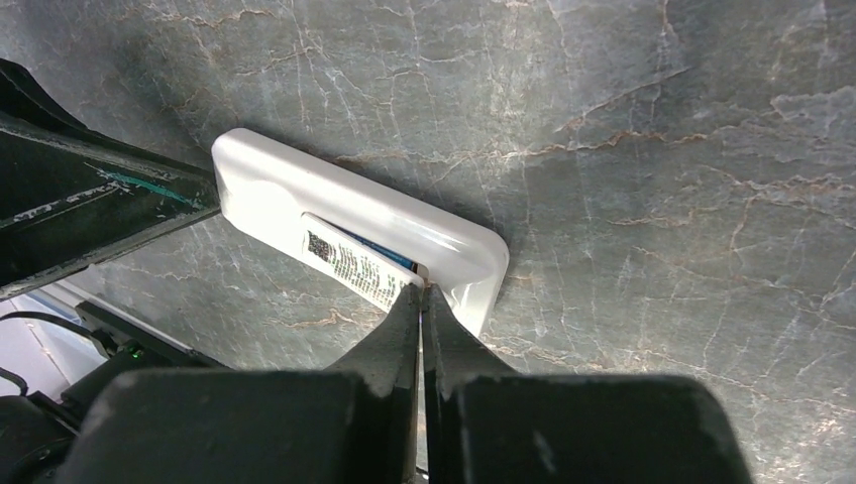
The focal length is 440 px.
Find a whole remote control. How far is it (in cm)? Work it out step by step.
Location: (273, 187)
Edge pixels: (216, 178), (497, 295)
Size in pixels = √((497 - 216)² + (295 - 178)²) = 304 px
Actual size ≈ 12.4 cm
Distance from the camera = focal length · actual size / size in pixels = 440 · 12.4 / 304 = 17.9 cm
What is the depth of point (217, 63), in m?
0.178
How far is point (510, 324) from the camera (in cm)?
17.7
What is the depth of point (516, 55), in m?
0.123
